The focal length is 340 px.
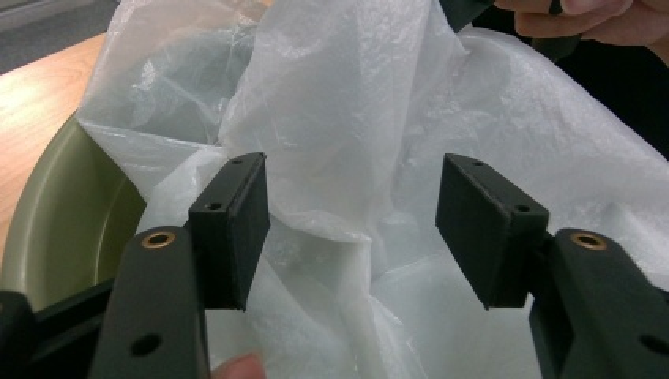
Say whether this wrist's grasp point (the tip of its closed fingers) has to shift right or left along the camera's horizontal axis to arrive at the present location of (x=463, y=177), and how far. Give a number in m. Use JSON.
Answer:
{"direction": "right", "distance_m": 0.030}

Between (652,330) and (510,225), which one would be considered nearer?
(652,330)

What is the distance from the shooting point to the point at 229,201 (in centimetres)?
7.8

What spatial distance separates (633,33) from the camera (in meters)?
0.183

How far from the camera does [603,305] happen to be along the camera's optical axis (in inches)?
2.18

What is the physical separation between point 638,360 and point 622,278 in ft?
0.061

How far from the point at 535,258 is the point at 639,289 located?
18 millimetres

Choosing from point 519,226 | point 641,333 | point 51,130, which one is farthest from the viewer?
point 51,130

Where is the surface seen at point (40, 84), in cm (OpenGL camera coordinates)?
(-32.2, 11.5, -37.2)

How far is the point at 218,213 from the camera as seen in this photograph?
0.074m

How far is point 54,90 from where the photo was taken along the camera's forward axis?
1.218ft

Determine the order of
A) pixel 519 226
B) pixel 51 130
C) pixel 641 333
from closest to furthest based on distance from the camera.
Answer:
pixel 641 333, pixel 519 226, pixel 51 130

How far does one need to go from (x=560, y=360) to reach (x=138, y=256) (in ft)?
0.273

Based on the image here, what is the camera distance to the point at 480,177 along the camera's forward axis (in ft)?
0.295

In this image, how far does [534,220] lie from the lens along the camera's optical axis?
0.074 metres

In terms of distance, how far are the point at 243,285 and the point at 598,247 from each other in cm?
7.8

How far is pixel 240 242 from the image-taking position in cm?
8.1

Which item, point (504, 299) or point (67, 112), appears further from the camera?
point (67, 112)

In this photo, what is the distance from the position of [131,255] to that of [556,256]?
0.277ft

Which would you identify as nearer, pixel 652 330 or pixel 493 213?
pixel 652 330

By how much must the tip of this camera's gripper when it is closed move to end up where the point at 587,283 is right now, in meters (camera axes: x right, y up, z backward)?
(0.040, -0.021, 0.048)

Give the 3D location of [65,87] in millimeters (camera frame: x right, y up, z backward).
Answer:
(-298, 113, -376)

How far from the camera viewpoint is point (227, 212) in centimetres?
7.5

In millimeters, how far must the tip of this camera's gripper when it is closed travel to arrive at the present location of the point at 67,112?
387

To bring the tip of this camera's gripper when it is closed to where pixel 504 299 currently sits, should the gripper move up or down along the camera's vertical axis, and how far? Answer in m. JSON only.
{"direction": "down", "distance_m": 0.030}

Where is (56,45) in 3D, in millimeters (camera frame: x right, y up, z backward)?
(-1086, 564, -1325)
